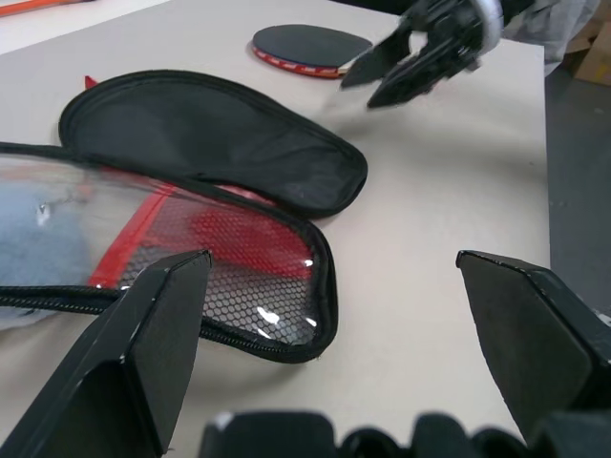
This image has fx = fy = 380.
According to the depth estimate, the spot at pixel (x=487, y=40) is 27cm from the camera.
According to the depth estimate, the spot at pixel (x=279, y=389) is 18cm from the camera.
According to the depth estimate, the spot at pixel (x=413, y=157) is 34cm from the camera.
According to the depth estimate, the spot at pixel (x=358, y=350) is 20cm from the camera.
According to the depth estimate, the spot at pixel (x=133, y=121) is 32cm from the camera.
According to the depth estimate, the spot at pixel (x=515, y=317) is 8cm from the camera.
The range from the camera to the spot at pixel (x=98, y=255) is 19cm.
